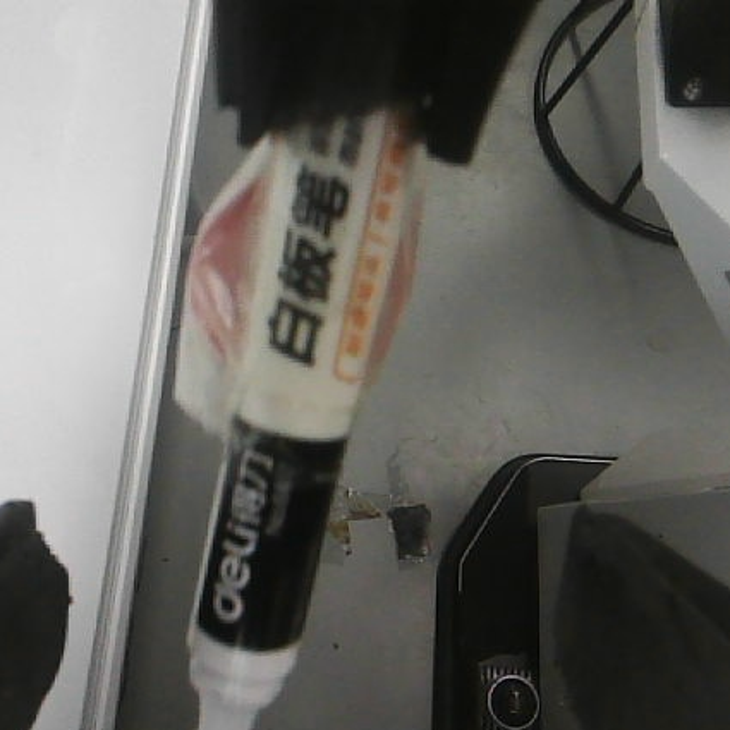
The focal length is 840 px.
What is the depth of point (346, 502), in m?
0.997
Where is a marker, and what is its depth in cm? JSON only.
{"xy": [340, 176], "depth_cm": 10.0}
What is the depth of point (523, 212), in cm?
115.6
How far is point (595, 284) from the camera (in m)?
1.116
